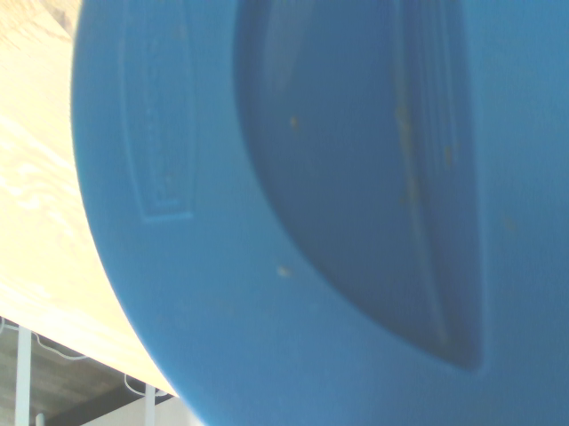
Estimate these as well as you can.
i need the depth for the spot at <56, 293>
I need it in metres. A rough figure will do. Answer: The depth is 0.46 m.
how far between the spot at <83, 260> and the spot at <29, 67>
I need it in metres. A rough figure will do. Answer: Somewhere around 0.18 m.
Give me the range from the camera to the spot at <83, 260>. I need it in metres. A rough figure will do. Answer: Roughly 0.43 m.
